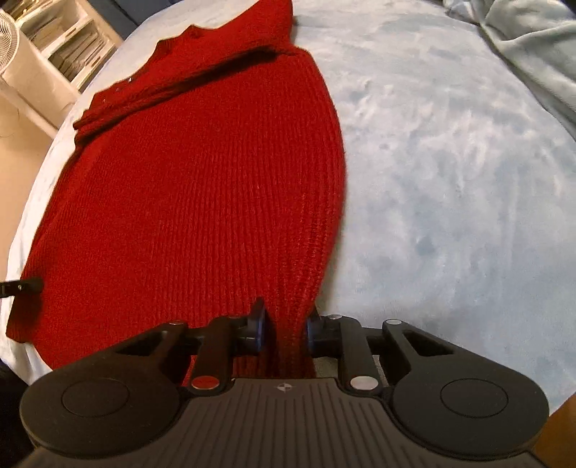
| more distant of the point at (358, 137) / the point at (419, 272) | The point at (358, 137). |
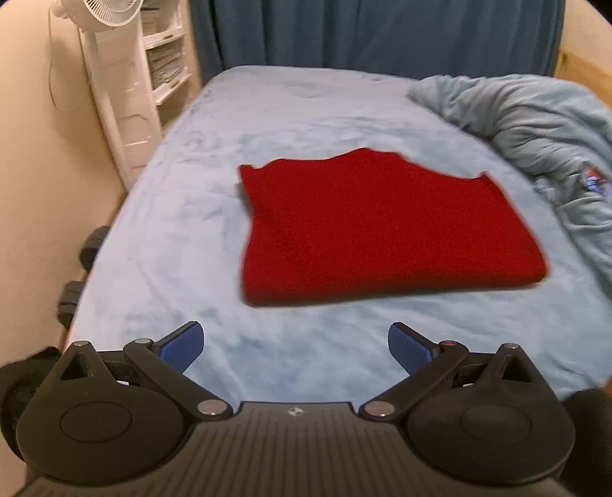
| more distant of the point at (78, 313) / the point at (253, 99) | The point at (253, 99). |
